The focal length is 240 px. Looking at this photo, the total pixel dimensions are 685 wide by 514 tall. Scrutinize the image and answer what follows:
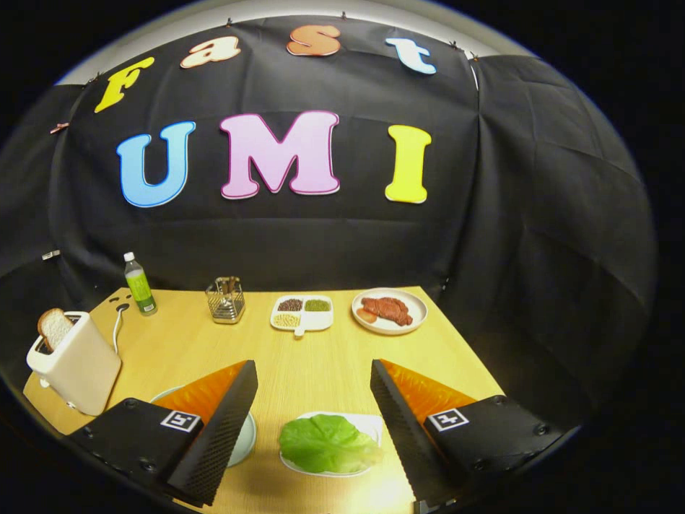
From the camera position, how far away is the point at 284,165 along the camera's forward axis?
0.650 m

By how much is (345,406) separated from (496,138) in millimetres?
1071

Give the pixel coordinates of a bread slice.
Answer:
(54,328)

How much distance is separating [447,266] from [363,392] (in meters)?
0.720

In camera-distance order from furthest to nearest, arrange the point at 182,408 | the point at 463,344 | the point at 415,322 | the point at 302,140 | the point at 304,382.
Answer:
the point at 302,140 → the point at 415,322 → the point at 463,344 → the point at 304,382 → the point at 182,408

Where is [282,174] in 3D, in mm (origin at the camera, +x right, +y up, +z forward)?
(-174, 288, 658)

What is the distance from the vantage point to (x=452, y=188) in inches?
30.96

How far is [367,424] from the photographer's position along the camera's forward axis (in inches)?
11.04

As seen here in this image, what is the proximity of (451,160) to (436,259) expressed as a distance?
44.2 centimetres

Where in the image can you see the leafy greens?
[327, 444]

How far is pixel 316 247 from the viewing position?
762mm

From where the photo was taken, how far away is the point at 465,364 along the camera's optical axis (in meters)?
0.408

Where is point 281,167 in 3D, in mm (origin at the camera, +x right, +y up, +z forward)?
(-178, 313, 649)

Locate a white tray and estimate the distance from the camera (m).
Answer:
[372,426], 0.276 m

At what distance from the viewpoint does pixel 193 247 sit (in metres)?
0.674

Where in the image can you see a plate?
(244, 440)

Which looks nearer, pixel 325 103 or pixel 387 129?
pixel 325 103

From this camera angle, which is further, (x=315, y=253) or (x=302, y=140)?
(x=315, y=253)

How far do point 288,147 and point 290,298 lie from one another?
0.521 meters

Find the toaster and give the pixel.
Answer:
[76,365]

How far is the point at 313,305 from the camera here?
24.94 inches

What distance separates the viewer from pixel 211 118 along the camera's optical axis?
0.535 meters
